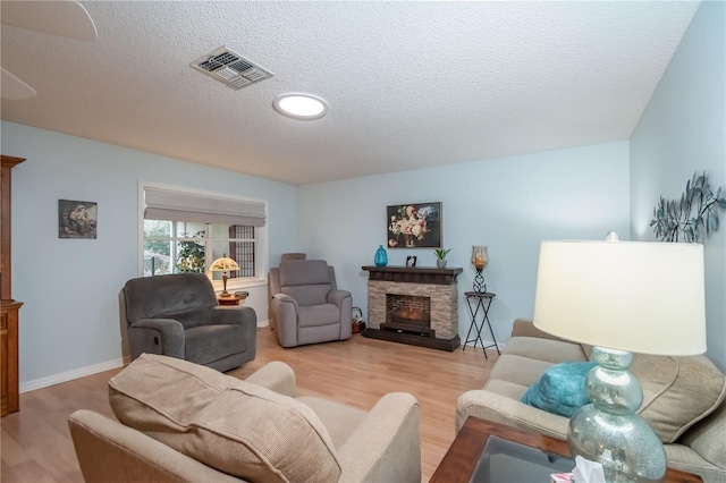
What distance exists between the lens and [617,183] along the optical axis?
3244 mm

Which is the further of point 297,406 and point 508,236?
point 508,236

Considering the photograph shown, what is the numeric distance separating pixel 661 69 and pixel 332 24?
1.94 m

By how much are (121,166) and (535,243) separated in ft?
14.8

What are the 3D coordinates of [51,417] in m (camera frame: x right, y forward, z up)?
(-2.20, 2.30, -1.25)

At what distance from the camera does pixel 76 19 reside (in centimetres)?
103

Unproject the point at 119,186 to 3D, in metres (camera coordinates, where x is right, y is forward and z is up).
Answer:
(-2.53, 3.38, 0.57)

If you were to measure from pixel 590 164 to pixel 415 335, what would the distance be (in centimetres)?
267

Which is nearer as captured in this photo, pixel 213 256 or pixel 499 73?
pixel 499 73

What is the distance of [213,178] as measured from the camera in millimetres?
4250

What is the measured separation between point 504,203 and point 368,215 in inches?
73.3

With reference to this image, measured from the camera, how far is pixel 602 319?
798 mm

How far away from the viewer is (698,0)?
1.36 meters

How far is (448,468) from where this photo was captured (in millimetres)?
949

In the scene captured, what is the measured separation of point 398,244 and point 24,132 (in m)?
3.91

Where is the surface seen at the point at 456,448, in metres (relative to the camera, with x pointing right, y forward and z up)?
(0.30, 1.04, -0.66)

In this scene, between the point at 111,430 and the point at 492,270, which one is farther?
the point at 492,270

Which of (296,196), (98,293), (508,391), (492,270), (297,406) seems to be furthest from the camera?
(296,196)

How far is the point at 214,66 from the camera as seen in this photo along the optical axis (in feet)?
6.06

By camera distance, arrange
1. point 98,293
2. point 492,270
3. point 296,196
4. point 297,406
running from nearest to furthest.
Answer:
1. point 297,406
2. point 98,293
3. point 492,270
4. point 296,196

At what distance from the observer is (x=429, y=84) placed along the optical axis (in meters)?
2.07

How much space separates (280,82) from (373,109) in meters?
0.73

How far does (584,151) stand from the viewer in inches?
133
